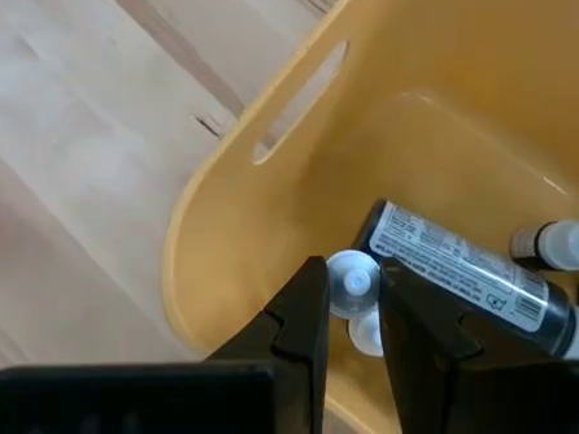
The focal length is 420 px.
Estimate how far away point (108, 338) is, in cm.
17.5
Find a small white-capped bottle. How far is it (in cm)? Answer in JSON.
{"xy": [353, 267], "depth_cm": 9.9}
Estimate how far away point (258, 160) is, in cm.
13.2
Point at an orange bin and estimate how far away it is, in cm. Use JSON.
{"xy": [518, 108], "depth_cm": 17.8}
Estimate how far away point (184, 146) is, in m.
0.190
